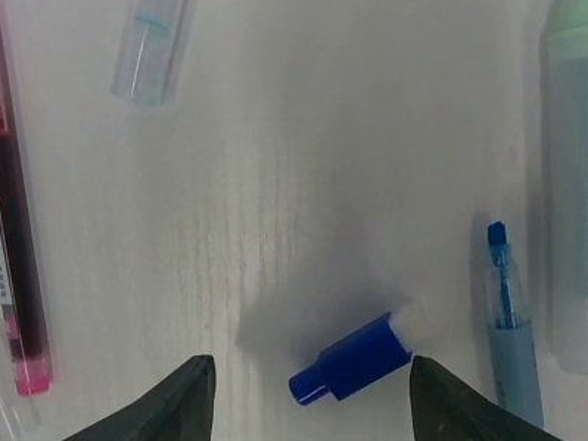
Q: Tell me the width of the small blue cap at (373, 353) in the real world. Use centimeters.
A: 1.3 cm.
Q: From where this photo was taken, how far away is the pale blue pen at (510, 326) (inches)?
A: 5.6 in.
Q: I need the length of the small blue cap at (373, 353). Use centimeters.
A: 3.3 cm.
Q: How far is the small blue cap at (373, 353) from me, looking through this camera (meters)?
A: 0.152 m.
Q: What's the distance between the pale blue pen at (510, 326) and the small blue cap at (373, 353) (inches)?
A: 1.4 in.
